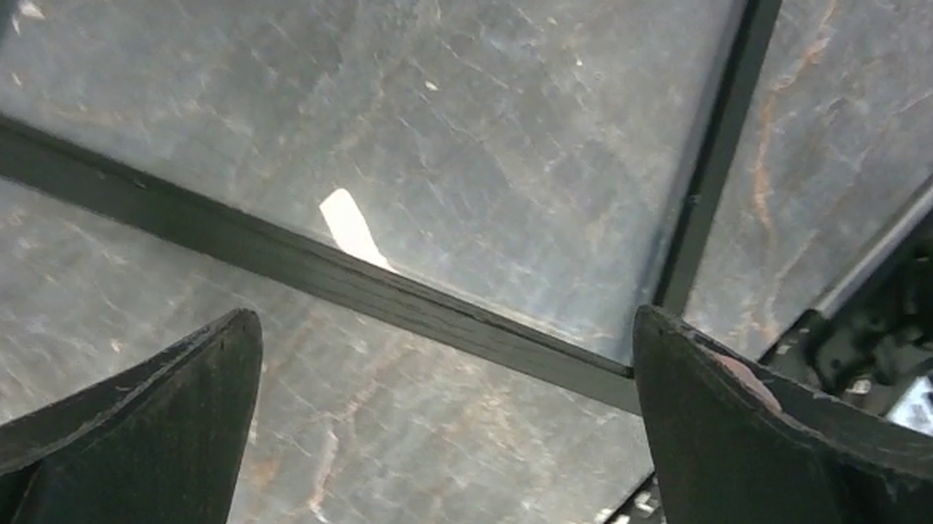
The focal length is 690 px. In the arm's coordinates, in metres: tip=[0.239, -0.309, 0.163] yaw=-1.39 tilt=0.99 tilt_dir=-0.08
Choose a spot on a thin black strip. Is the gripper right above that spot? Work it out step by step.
Thin black strip: pixel (716, 137)
Going straight down, the gripper lands at: (317, 303)
Offset right in the picture ≈ 0.213 m
Offset up in the picture ≈ 0.086 m
Picture right, in the arm's axes = (cos(yaw), sin(yaw)) = (cos(-1.39), sin(-1.39)) = (0.180, -0.984)
Picture up, in the arm's axes = (-sin(yaw), cos(yaw)) = (0.984, 0.180)
Move = offset right × picture right + offset up × picture up = 0.213 × (0.180, -0.984) + 0.086 × (0.984, 0.180) = (0.123, -0.194) m
New position = tip + move = (0.239, -0.309) + (0.123, -0.194) = (0.362, -0.503) m
Length of the move = √(0.123² + (-0.194)²) = 0.230 m
Lined up (within 0.02 m)? 0.230 ≥ 0.02, so no
